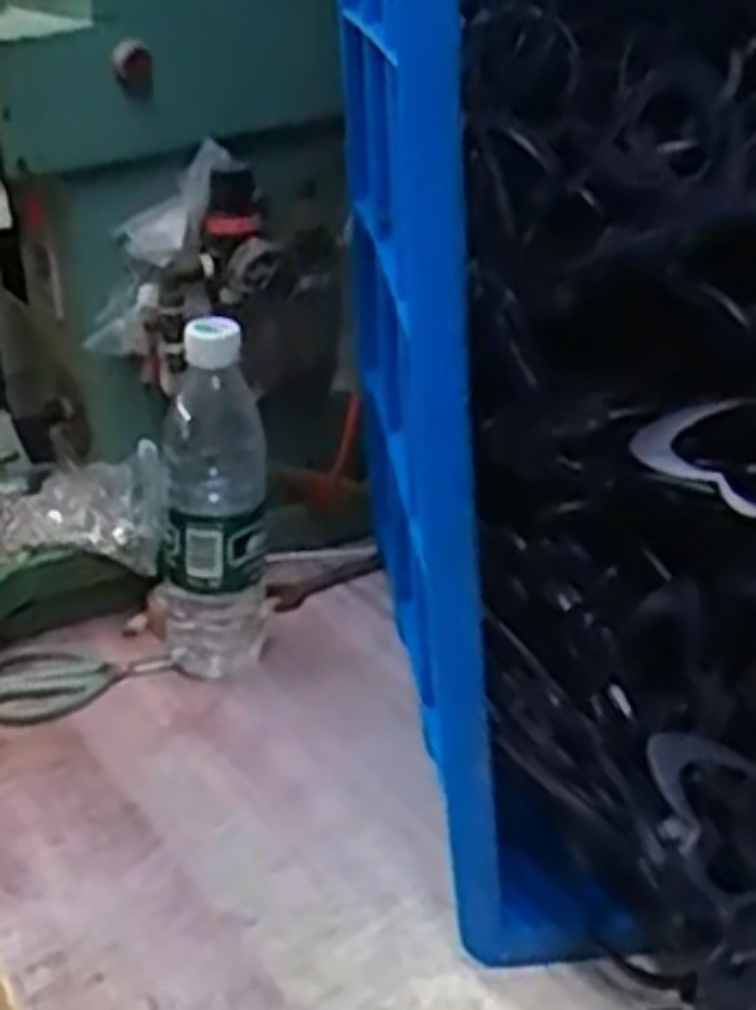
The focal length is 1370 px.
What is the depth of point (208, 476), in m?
0.82
